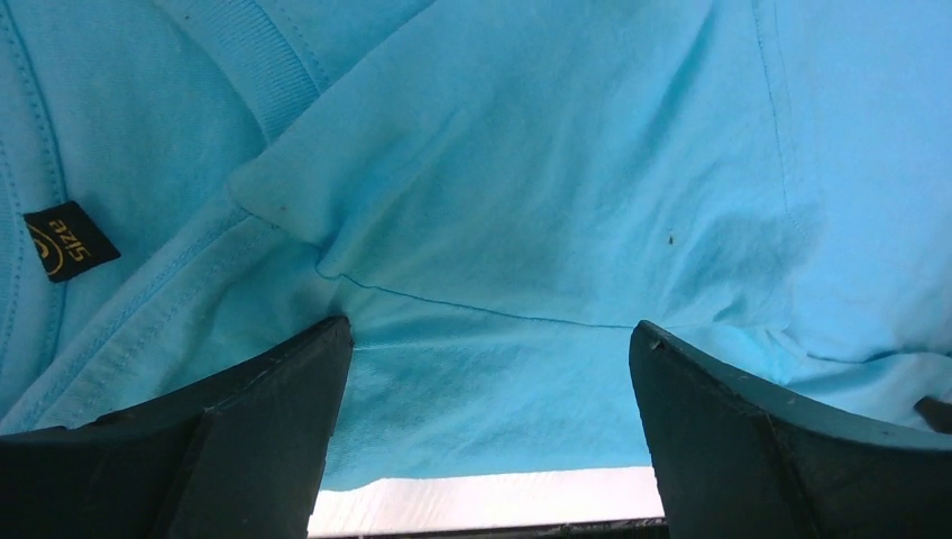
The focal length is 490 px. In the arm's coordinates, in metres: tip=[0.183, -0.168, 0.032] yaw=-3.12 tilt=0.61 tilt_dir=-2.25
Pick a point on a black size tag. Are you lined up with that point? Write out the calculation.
Black size tag: at (69, 240)
Spot straight below the gripper: (464, 309)
Error right in the picture ≈ -0.098 m
Error up in the picture ≈ 0.038 m
Picture right, in the arm's axes = (cos(yaw), sin(yaw)) = (cos(-3.12), sin(-3.12)) = (-1.000, -0.022)
Picture up, in the arm's axes = (-sin(yaw), cos(yaw)) = (0.022, -1.000)
Move = error right · picture right + error up · picture up = -0.098 · (-1.000, -0.022) + 0.038 · (0.022, -1.000) = (0.099, -0.036) m
Goal = tip + move = (0.183, -0.168) + (0.099, -0.036) = (0.282, -0.204) m
Length of the move = √(0.099² + (-0.036)²) = 0.105 m
Lined up (within 0.02 m)? 0.105 ≥ 0.02, so no
